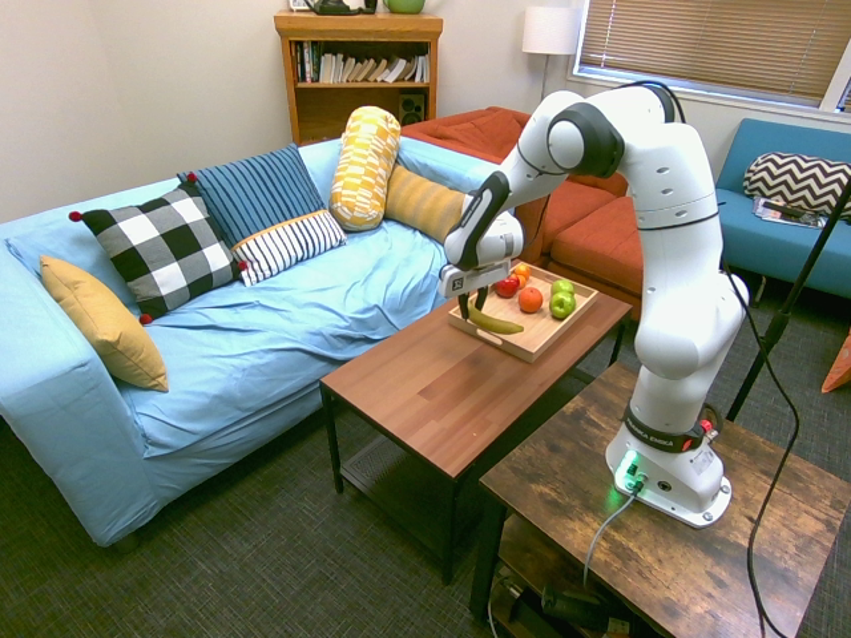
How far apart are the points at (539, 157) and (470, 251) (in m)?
0.243
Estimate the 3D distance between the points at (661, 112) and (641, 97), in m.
0.044
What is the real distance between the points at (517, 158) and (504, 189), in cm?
5.8
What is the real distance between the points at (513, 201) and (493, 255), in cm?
16.2
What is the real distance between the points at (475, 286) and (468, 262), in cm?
22.0
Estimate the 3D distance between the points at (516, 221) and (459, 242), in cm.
14.9
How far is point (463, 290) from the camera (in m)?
1.293
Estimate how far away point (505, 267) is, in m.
1.329
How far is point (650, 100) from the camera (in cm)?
78.1
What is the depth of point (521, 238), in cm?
113.7
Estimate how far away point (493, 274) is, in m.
1.321
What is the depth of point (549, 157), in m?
0.903
